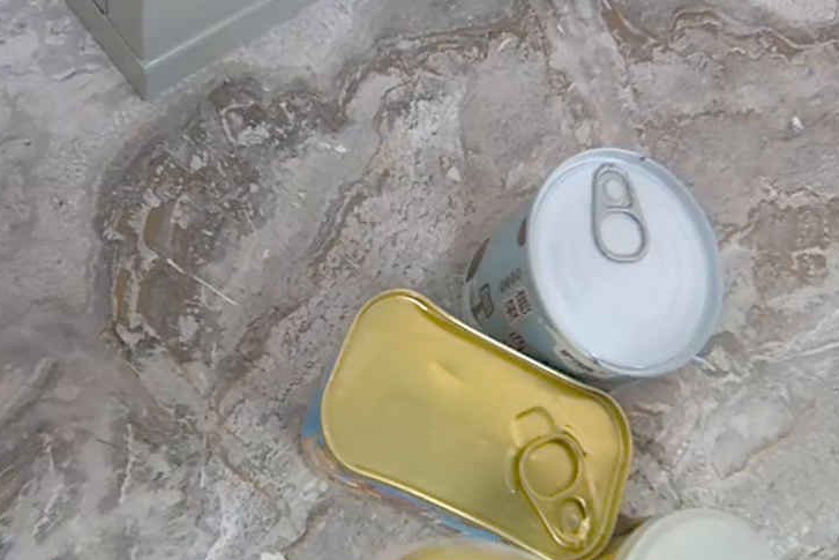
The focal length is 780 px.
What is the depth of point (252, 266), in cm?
27.4
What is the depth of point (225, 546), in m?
0.250
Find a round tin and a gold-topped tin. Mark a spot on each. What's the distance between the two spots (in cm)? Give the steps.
Round tin: pixel (597, 278), depth ≈ 25.6 cm
Gold-topped tin: pixel (450, 427), depth ≈ 23.8 cm
Offset across the image ≈ 6.5 cm
Depth offset = 25.6 - 23.8 = 1.8 cm
Total distance = √(offset across the image² + depth offset²) = √(6.5² + 1.8²) = 6.7 cm
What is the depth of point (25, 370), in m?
0.240
